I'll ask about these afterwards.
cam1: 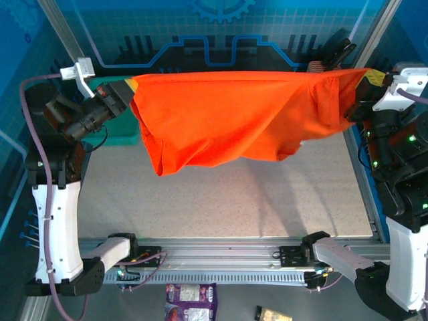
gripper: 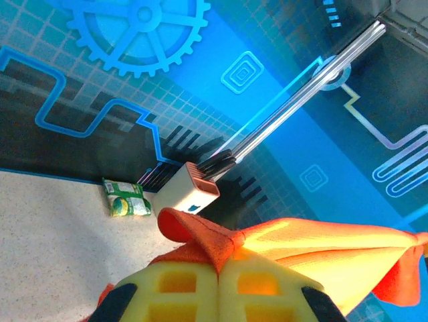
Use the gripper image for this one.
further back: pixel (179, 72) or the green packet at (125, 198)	green packet at (125, 198)
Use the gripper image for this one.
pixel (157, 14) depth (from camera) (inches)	20.7
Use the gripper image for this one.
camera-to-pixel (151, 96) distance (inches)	26.6
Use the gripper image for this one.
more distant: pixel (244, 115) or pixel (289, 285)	pixel (244, 115)
